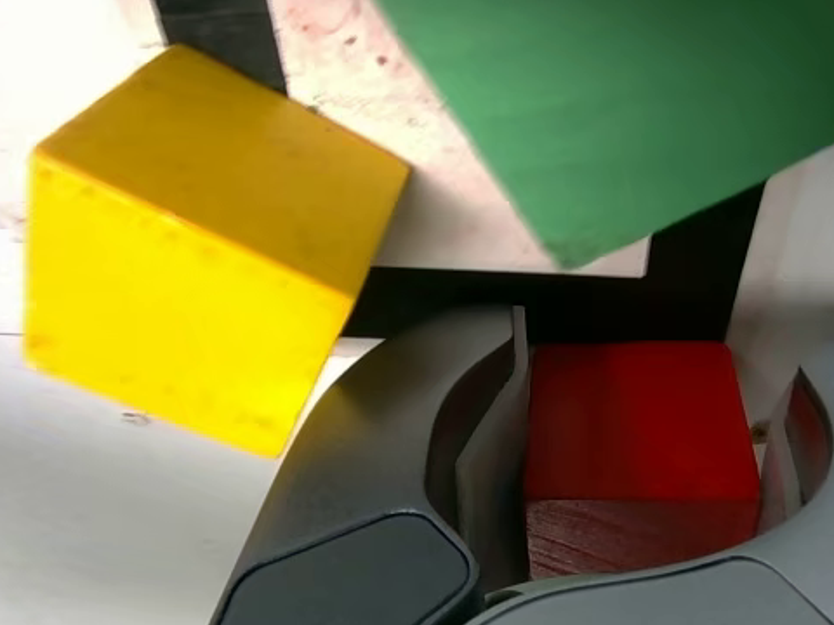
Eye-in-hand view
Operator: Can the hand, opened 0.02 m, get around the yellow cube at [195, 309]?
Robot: No.
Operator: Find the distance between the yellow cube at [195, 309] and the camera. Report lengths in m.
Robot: 0.088 m.
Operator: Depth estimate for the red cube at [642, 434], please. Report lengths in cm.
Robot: 11.3 cm.
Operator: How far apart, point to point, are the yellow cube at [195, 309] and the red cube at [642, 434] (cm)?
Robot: 7.0 cm.
